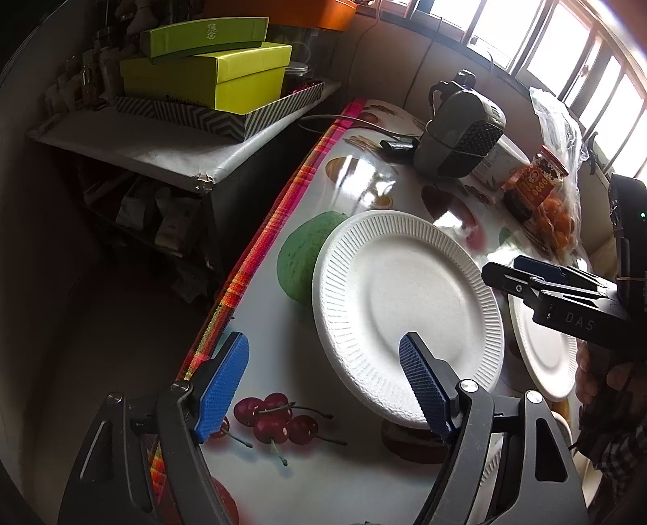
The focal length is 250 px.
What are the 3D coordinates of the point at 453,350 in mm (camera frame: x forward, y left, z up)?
(169, -103, -63)

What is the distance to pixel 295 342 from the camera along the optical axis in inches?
5.87

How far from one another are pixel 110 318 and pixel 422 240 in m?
0.915

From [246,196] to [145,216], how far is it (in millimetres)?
276

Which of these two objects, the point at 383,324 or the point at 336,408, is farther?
the point at 383,324

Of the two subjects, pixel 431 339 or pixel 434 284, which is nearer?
pixel 431 339

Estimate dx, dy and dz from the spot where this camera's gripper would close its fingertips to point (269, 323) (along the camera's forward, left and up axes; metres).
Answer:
(0.021, 0.033, 0.001)

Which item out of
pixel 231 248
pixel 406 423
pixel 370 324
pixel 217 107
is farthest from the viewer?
pixel 231 248

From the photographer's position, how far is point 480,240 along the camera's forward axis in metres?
0.250

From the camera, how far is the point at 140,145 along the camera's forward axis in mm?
223

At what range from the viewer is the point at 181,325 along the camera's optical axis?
670 mm

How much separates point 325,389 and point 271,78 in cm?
37.7

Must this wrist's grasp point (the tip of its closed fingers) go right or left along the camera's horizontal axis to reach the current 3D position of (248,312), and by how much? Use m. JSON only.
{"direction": "left", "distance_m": 0.046}

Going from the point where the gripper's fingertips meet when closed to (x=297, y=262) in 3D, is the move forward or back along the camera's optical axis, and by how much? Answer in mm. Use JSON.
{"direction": "forward", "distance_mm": 46}

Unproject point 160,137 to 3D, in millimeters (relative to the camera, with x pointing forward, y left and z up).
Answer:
(235, 207, 171)

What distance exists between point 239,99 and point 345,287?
0.274 metres

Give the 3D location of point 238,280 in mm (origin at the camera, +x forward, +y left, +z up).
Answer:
(163, 57, -6)

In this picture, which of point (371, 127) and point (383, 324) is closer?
point (383, 324)

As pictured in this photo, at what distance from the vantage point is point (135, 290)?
67.4 cm

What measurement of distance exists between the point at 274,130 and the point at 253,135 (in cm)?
4.2

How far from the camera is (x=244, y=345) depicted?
0.108 metres

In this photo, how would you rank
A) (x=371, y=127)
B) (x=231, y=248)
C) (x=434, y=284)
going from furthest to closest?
(x=231, y=248) → (x=371, y=127) → (x=434, y=284)

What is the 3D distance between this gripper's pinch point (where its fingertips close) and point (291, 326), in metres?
0.030

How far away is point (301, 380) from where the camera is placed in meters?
0.138

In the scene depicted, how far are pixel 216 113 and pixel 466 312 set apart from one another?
0.333 m

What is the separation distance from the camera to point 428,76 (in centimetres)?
40.0

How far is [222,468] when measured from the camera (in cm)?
9.9
